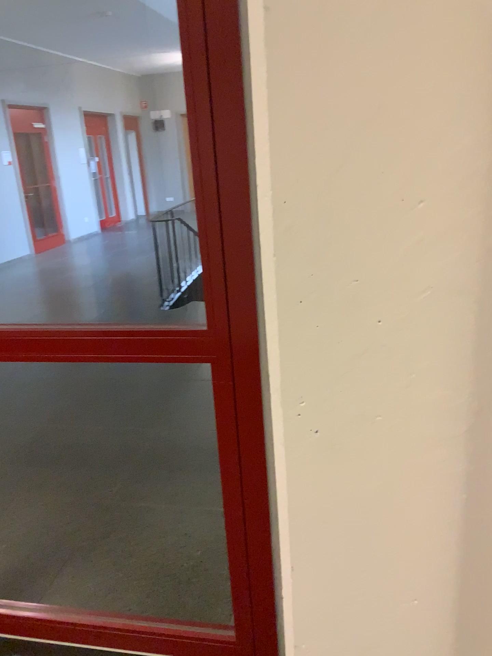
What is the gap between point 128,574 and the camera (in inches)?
82.0

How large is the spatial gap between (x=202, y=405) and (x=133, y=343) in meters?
2.12

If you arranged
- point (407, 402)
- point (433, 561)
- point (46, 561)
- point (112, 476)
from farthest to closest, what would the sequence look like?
point (112, 476)
point (46, 561)
point (433, 561)
point (407, 402)

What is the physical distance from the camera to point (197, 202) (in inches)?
51.0

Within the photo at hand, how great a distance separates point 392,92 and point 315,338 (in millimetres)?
282

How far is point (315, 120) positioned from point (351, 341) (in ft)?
0.83

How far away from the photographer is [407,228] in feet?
1.97

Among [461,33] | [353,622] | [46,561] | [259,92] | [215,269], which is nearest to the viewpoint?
[461,33]

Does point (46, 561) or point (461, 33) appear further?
point (46, 561)

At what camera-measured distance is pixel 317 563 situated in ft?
2.49

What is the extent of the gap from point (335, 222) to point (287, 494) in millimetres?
368

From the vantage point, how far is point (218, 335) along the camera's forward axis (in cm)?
135

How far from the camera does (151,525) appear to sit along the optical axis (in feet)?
7.69

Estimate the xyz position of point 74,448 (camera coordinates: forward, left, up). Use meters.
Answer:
(3.00, 0.94, -0.70)

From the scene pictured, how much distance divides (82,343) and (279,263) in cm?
93

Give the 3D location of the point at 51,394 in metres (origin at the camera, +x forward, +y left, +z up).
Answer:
(3.69, 1.31, -0.50)

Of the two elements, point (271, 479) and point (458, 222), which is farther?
point (271, 479)

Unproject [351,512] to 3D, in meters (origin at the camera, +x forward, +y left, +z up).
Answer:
(0.72, -0.14, -0.25)

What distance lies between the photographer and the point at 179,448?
2957 mm

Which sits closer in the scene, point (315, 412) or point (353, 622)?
point (315, 412)

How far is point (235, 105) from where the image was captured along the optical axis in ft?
3.82

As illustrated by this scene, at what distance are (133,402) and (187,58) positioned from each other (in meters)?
2.65

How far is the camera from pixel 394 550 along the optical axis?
28.8 inches
